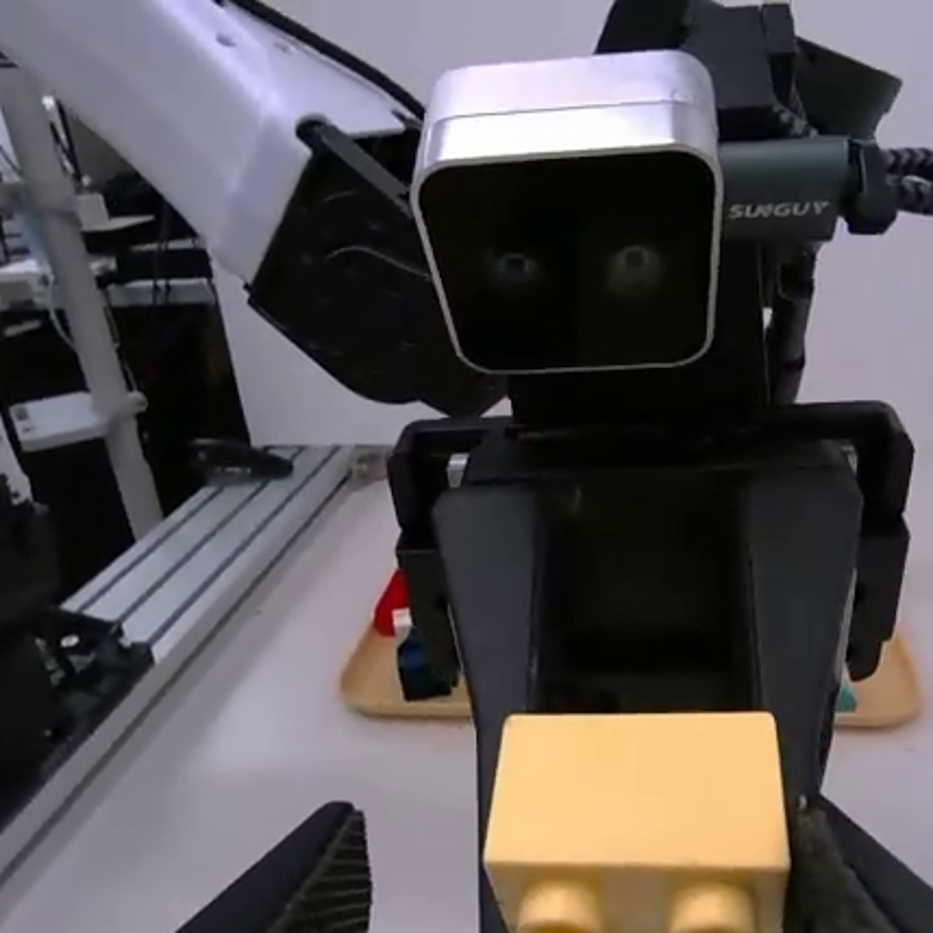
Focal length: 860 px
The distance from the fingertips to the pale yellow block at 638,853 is 0.4 inches.
